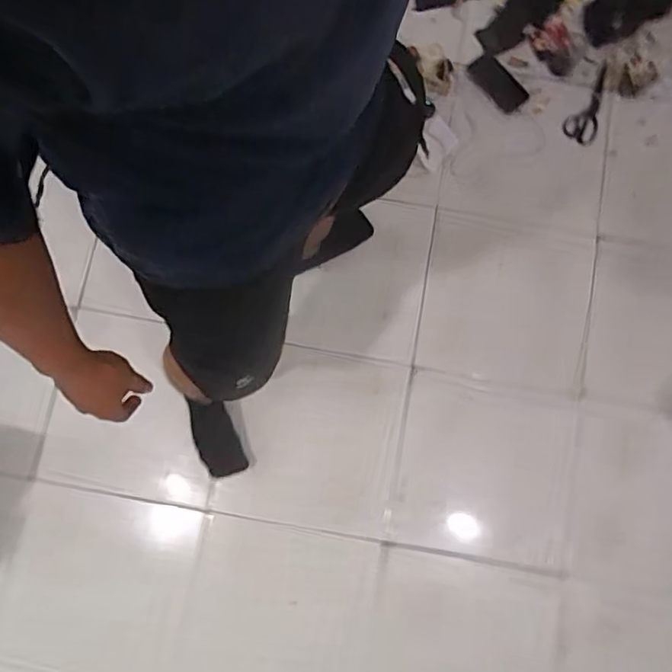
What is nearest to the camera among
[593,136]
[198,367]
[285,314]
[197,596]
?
[198,367]

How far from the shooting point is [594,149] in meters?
1.343

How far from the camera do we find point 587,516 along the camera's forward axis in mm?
1230

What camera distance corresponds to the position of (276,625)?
3.825ft

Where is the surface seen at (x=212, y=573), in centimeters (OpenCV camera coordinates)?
(-27.1, 52.0, 119.8)

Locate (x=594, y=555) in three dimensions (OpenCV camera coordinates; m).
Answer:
(0.573, 0.487, 1.211)

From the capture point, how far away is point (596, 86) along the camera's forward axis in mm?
1362

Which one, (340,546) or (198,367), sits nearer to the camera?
(198,367)

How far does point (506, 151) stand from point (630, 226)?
352 millimetres

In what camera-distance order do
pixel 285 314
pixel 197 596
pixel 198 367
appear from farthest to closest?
pixel 197 596 → pixel 285 314 → pixel 198 367

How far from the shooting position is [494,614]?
122.3cm

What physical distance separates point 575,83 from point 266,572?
138.3cm

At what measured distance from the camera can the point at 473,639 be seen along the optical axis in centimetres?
122.2

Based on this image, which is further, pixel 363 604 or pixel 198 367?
pixel 363 604

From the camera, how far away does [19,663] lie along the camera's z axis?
43.63 inches

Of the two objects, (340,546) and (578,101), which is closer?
(340,546)

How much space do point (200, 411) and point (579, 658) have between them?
98.6 cm

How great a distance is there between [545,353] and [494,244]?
0.957 feet

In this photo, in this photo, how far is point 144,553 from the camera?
1.212 meters

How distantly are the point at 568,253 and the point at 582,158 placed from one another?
0.778 ft

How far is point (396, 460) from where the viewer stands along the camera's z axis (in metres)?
1.243

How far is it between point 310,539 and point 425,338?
528 millimetres

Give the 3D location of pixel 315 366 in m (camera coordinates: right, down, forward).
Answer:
(-0.049, 0.072, 1.315)
